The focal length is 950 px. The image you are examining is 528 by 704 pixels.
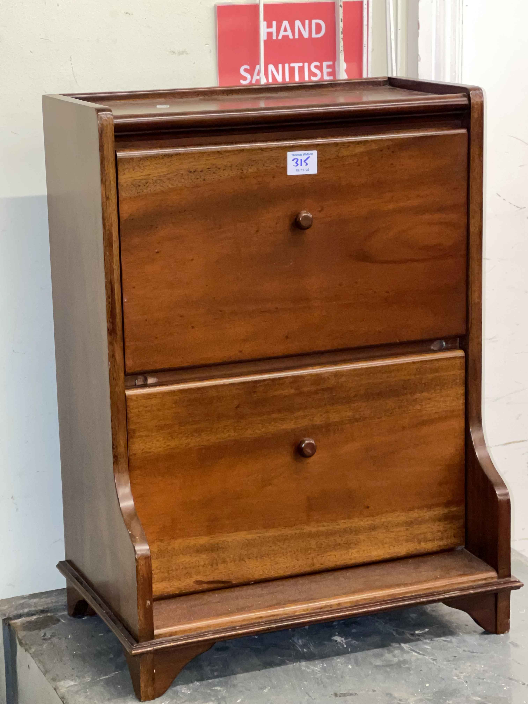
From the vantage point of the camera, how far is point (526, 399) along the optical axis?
2.11 m

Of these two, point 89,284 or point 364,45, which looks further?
point 364,45

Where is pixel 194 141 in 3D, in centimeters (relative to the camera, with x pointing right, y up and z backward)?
(-9, 28, -129)

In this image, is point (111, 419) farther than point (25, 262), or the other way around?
point (25, 262)

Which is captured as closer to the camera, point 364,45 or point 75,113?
point 75,113

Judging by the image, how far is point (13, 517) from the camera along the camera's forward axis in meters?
1.72

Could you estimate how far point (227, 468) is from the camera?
1384 mm

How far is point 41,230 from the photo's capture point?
1.67m

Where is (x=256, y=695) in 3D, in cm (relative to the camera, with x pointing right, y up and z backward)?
(-1, -48, -134)

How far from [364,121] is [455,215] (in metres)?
0.20

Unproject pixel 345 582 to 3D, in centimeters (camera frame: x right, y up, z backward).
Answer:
(12, -35, -144)

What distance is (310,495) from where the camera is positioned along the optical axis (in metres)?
1.43

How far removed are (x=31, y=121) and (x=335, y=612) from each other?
949 millimetres

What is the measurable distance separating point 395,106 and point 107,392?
57 cm

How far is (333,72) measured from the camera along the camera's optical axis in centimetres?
180

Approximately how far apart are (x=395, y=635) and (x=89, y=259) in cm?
75

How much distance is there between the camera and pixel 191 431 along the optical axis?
1.35 meters

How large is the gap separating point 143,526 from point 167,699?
0.79ft

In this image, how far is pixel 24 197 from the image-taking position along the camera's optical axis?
164 centimetres

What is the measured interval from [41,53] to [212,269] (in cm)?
58

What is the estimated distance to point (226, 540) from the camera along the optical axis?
1.40 metres
